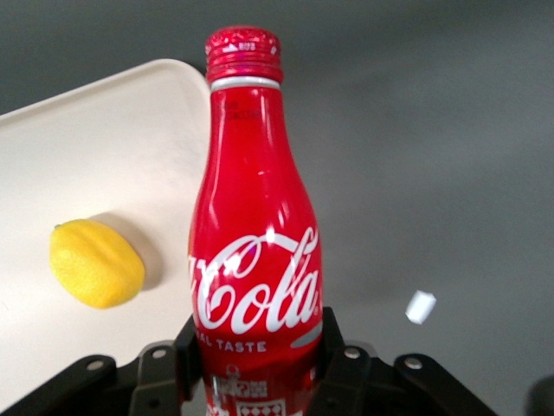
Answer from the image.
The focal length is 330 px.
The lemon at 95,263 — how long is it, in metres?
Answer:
close to 0.082 metres
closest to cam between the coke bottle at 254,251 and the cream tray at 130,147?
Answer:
Pretty sure it's the coke bottle.
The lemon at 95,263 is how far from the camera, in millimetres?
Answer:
It's roughly 249 millimetres from the lens.
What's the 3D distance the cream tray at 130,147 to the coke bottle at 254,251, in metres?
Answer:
They're about 0.218 metres apart.
